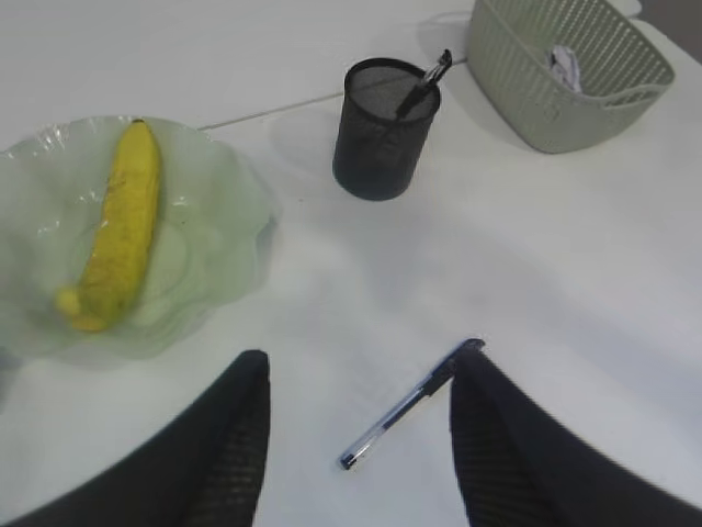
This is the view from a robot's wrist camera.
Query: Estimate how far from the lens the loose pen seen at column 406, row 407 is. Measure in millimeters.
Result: 399
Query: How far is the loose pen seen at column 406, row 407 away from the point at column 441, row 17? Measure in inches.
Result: 20.6
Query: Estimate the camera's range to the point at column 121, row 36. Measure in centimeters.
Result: 58.3
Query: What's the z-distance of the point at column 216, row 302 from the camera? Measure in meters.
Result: 0.419
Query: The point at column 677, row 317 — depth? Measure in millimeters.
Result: 490
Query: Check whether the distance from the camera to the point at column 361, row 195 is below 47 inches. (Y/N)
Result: Y
